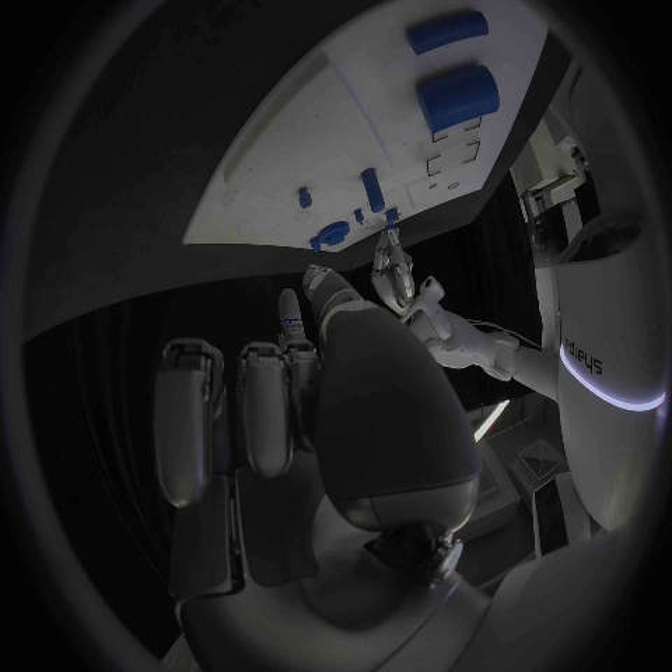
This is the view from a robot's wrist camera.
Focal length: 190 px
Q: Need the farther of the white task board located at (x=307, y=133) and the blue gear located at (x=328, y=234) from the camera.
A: The blue gear
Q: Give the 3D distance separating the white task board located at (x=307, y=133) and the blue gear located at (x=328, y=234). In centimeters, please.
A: Approx. 21.6 centimeters
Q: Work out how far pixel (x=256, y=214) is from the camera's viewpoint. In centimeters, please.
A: Approx. 20.4 centimeters
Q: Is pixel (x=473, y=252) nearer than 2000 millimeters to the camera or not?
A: Yes
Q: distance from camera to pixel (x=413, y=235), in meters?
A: Approx. 0.569 meters
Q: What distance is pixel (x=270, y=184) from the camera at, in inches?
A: Approx. 5.7 inches
